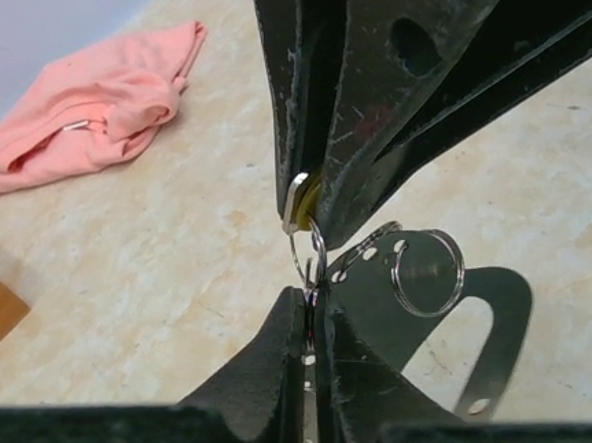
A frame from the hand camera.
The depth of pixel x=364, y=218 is 14.2 cm.
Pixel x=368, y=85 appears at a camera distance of 8.7 cm.
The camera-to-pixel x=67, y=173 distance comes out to 55.9 cm.
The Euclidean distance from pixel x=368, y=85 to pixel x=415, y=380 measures 23.2 cm.
